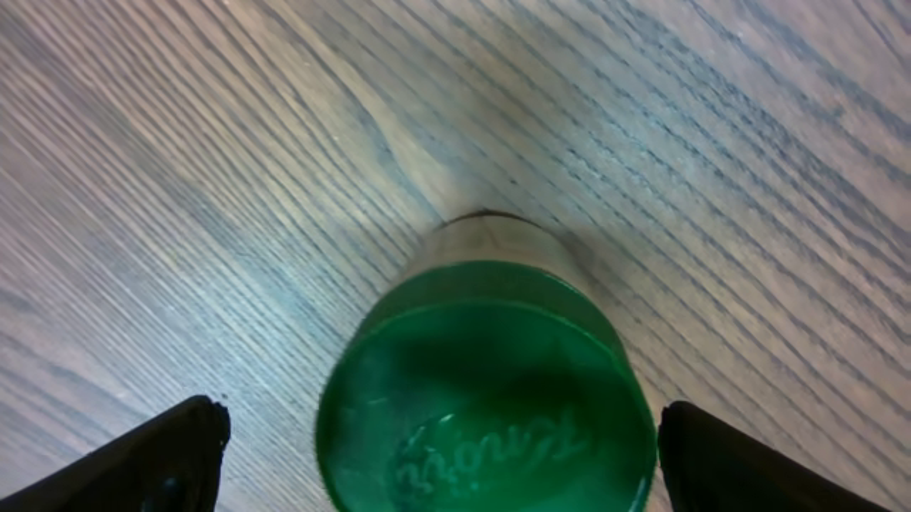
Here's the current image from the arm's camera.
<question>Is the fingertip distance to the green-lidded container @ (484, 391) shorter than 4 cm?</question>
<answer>yes</answer>
